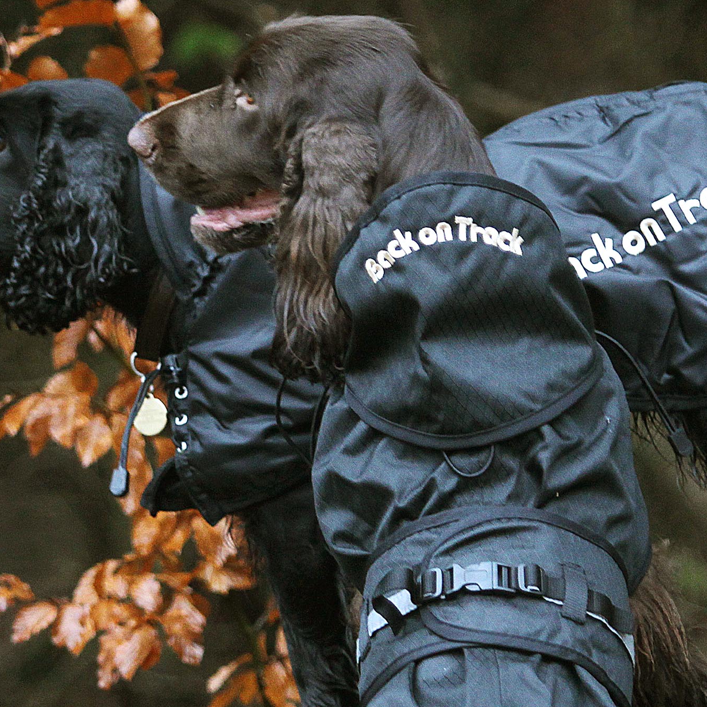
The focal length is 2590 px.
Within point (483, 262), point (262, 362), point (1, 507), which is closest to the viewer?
point (483, 262)

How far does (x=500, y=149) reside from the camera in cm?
599

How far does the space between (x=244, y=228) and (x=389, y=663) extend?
1.66 metres

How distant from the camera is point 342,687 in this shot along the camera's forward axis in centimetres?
634

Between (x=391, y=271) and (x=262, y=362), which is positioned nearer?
(x=391, y=271)

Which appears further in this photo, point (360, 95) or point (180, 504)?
point (180, 504)

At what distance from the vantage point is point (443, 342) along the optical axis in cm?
397

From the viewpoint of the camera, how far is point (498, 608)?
3.74 meters

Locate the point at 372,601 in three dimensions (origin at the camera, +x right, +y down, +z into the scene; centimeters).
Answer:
(3, 38, 393)

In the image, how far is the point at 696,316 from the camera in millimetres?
5575

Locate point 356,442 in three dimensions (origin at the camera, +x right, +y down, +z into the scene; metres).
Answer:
(0.00, 0.14, 4.12)

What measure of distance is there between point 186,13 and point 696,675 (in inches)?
325

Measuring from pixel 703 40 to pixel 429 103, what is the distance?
10.2m

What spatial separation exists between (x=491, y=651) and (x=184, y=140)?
1.96m

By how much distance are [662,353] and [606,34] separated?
892cm

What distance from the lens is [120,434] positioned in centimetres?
707

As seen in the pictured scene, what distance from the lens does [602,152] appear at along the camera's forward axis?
5920 millimetres

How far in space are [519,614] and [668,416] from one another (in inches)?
76.5

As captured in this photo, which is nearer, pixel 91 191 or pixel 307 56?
pixel 307 56

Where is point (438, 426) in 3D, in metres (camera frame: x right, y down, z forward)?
(0.13, 0.11, 3.95)

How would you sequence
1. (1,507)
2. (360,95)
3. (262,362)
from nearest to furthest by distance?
(360,95) → (262,362) → (1,507)

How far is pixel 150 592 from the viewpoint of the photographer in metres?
6.89

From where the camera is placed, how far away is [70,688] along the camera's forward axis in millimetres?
14344
